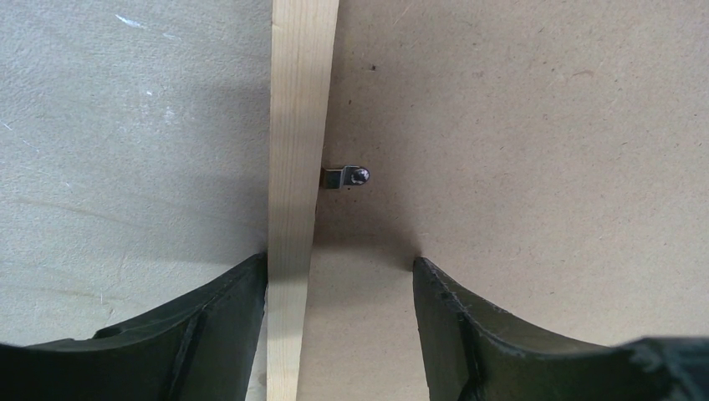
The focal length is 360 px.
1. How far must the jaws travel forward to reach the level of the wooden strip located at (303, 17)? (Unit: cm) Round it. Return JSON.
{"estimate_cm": 2}
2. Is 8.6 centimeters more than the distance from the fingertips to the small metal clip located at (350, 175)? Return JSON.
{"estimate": true}
